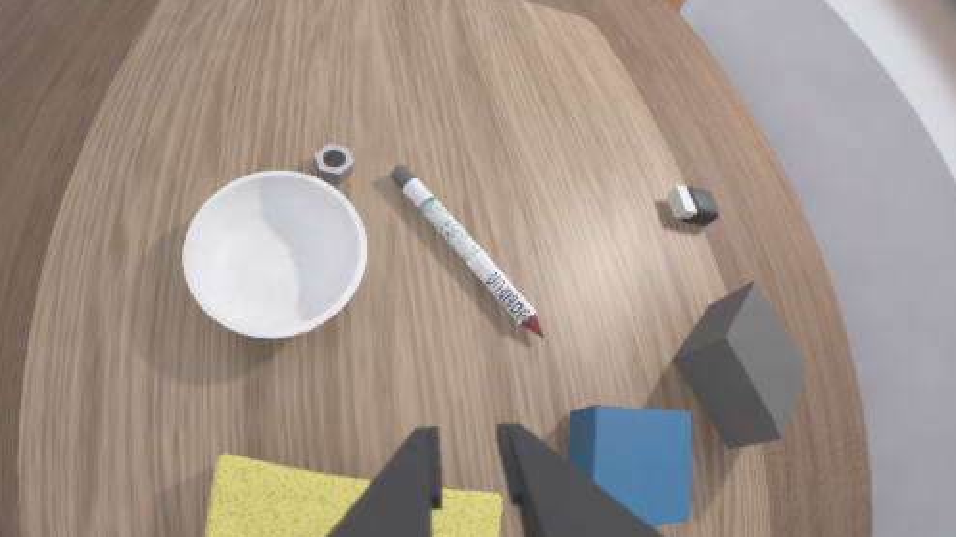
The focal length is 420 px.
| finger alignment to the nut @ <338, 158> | 55 mm to the left, 48 mm up |
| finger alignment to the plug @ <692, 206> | 192 mm to the right, 22 mm up |
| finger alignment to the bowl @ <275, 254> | 79 mm to the left, 7 mm up |
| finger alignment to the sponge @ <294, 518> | 55 mm to the left, 62 mm down |
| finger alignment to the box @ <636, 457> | 92 mm to the right, 75 mm down |
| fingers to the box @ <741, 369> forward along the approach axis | 80 mm |
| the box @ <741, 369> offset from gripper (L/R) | 168 mm to the right |
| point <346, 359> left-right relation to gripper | left |
